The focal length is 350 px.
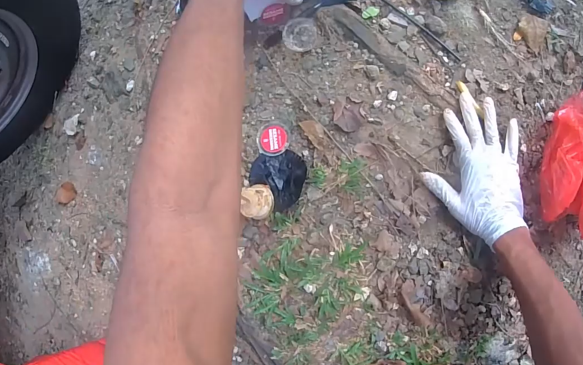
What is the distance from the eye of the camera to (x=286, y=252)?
0.491 metres

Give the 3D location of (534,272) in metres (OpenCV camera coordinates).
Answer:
(0.288, 0.097, 0.321)

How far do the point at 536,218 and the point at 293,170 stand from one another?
0.376 meters

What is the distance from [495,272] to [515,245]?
0.330ft

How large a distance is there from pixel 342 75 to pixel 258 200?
21.3cm

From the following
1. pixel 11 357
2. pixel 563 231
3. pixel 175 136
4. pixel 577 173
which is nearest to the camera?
pixel 175 136

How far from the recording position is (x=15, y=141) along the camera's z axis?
57.5 cm

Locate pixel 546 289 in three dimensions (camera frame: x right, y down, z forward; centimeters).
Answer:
(29.0, 11.1, 29.6)

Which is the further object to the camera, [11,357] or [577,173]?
[11,357]

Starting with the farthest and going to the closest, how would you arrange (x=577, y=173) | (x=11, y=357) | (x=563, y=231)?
(x=11, y=357)
(x=563, y=231)
(x=577, y=173)

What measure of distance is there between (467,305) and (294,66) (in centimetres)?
43.4

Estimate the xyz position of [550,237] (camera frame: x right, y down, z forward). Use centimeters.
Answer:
(39.4, 7.0, 41.0)

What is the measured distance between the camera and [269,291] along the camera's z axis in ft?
1.644

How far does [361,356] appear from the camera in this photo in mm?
477

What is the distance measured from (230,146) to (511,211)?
0.373 metres

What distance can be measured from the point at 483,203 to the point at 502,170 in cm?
5.5

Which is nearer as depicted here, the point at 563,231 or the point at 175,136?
the point at 175,136

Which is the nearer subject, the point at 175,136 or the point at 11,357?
the point at 175,136

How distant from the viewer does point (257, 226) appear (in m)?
0.506

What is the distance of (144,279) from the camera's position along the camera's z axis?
0.167 m

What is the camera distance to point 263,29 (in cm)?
47.9

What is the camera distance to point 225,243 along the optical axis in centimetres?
20.6

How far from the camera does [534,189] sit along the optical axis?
16.66 inches
